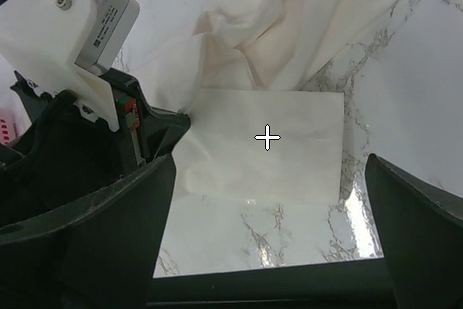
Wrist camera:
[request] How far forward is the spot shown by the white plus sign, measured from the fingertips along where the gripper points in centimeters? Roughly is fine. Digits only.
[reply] 10
